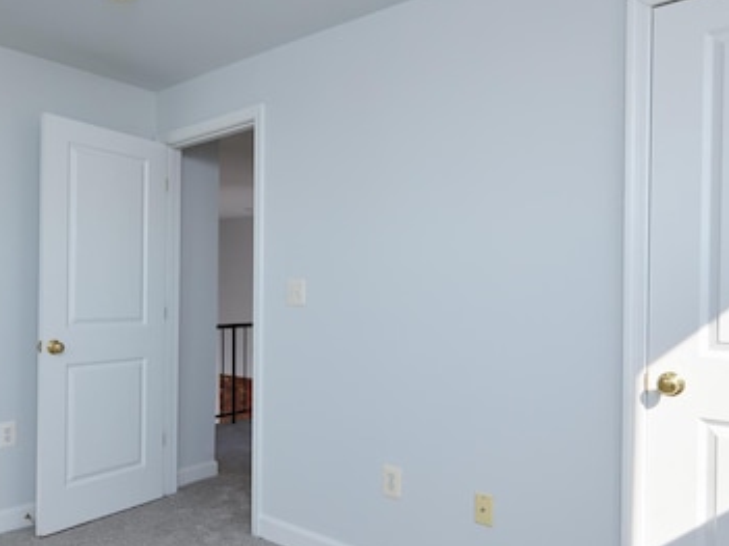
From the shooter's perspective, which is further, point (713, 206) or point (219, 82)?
point (219, 82)

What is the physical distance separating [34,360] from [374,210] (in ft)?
6.00

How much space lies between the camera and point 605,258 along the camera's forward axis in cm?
211

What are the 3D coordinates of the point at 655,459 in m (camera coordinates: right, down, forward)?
(0.83, 0.55, 1.98)

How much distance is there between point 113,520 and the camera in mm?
3006

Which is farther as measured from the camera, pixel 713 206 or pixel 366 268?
pixel 366 268

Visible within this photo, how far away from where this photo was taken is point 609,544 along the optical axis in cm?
205

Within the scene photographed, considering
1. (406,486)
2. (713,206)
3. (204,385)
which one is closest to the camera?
(713,206)

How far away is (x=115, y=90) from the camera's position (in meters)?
3.39

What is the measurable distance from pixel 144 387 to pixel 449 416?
5.68 feet

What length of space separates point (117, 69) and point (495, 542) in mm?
2799

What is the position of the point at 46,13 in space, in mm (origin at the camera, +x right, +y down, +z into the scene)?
(-1317, -1073, 2527)

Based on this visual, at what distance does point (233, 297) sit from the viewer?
10.6 metres

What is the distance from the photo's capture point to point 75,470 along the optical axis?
2.90m

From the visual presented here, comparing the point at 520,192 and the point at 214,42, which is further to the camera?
the point at 214,42

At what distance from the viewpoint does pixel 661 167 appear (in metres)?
2.01

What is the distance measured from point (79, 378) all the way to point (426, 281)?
1.75 metres

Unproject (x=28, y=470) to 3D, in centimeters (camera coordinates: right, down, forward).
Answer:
(-167, 98, 292)

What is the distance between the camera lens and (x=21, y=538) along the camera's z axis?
8.93 feet

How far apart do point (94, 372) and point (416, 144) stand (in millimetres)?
1891

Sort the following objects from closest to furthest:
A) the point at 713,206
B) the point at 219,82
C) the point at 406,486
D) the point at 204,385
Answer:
the point at 713,206
the point at 406,486
the point at 219,82
the point at 204,385

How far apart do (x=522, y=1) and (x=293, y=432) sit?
1.94 meters

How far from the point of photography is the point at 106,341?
308 centimetres
